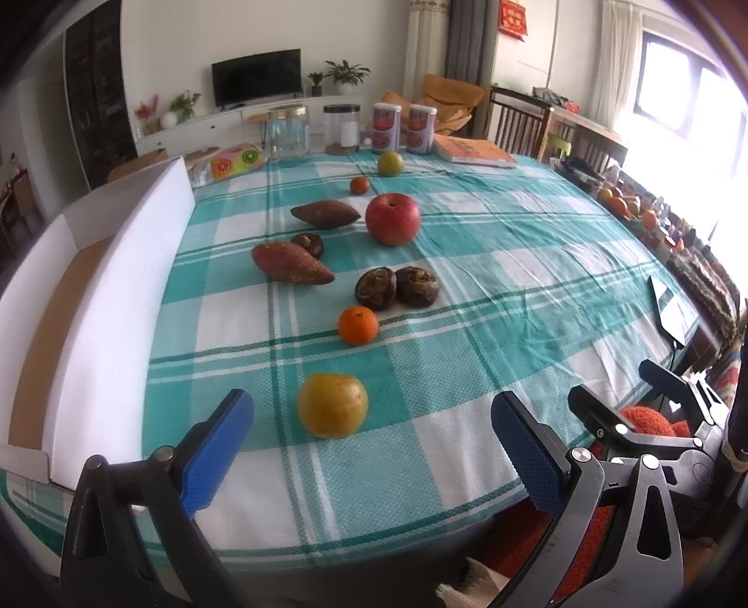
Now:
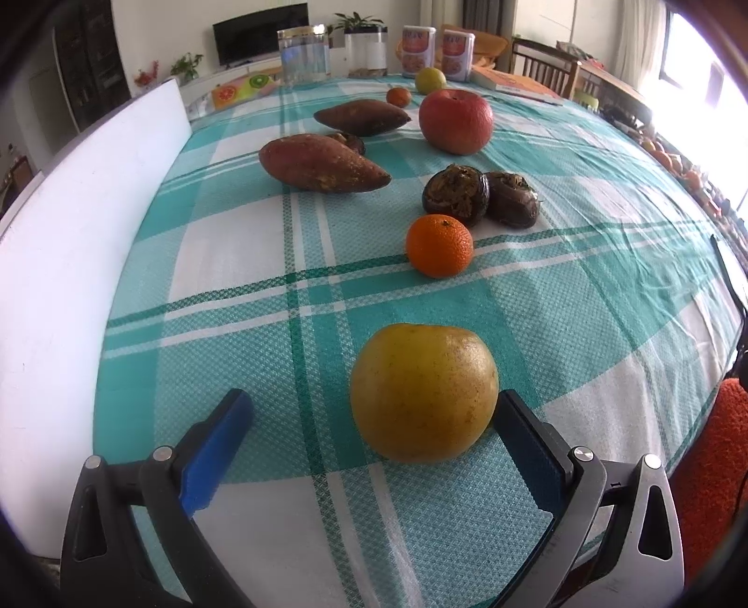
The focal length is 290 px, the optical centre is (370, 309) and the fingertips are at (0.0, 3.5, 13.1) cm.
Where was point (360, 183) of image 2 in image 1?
[315, 281]
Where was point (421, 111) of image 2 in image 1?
[366, 214]
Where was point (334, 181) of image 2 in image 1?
[299, 279]
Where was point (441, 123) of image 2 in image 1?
[378, 225]
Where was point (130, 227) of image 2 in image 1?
[158, 291]
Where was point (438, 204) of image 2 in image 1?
[362, 296]
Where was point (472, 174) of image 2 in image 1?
[384, 276]
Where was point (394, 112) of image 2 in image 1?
[347, 212]
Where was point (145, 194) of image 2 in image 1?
[166, 264]
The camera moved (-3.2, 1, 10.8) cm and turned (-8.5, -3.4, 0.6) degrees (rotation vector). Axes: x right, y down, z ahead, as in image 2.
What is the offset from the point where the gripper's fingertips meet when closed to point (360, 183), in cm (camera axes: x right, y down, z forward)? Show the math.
Match in image 1: (315, 281)
Lens distortion: too large to triangulate
Estimated depth ≈ 16.8 cm
Right of the camera ≈ -0.6 cm
Down from the camera ≈ -7.9 cm
Offset = (right, down, depth) - fingertips = (-0.6, -7.9, 16.8) - (0.0, 3.5, 13.1) = (-0.6, -11.4, 3.7) cm
Between the fingers? no
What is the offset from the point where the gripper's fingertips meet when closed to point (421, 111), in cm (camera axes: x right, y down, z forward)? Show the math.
Match in image 1: (366, 214)
Lens distortion: too large to triangulate
Estimated depth ≈ 20.6 cm
Right of the camera ≈ 4.4 cm
Down from the camera ≈ -17.2 cm
Offset = (right, down, depth) - fingertips = (4.4, -17.2, 20.6) - (0.0, 3.5, 13.1) = (4.4, -20.7, 7.5) cm
Between the fingers? no
